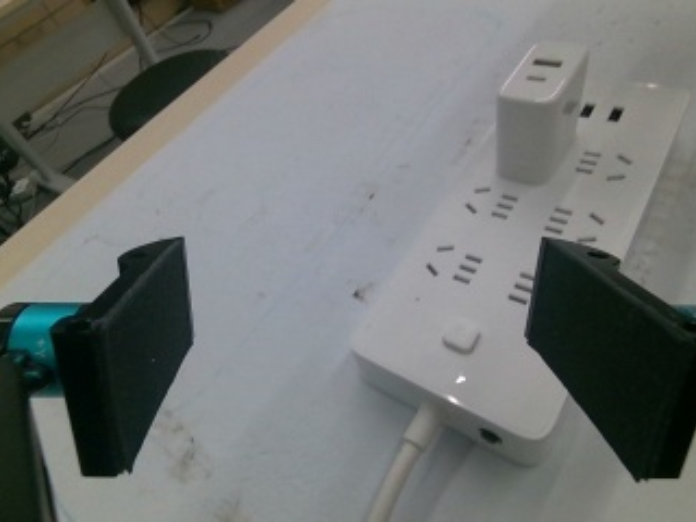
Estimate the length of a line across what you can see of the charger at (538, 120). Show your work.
Physical size ≈ 6.6 cm
Edges: (532, 182), (546, 42)
Size in the image = √((546 − 532)² + (182 − 42)²) = 141 px
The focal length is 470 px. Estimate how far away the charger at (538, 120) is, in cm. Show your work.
Depth = focal length × physical size ÷ size in the image = 470 × 6.6 ÷ 141 = 22.0 cm
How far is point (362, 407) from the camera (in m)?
0.218
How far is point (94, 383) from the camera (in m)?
0.069
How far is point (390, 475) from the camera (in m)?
0.183
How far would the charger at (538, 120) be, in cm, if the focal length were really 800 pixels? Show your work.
Depth = focal length × physical size ÷ size in the image = 800 × 6.6 ÷ 141 = 37.4 cm
